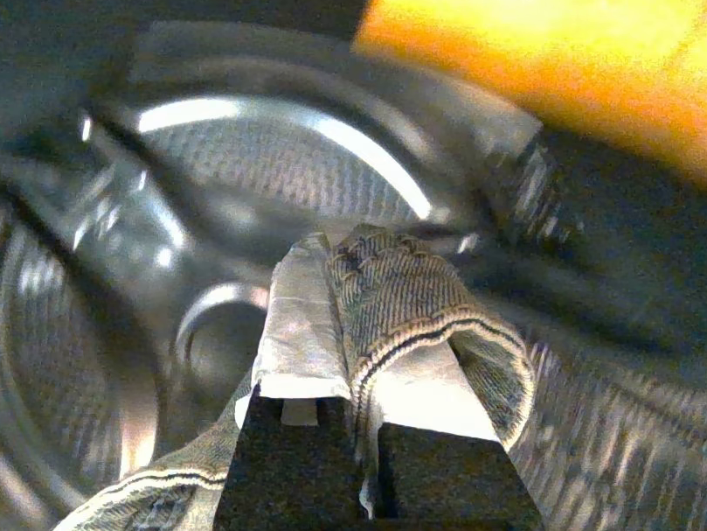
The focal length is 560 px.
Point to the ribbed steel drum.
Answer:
(23,303)

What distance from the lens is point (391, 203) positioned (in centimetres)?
61.8

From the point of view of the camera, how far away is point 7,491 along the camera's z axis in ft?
1.592

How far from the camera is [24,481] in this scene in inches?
19.76

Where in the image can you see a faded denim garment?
[405, 303]

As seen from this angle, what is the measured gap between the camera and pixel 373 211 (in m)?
0.615

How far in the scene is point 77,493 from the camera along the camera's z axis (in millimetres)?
531

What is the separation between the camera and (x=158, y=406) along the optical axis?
1.785 feet

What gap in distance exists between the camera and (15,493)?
0.490 m
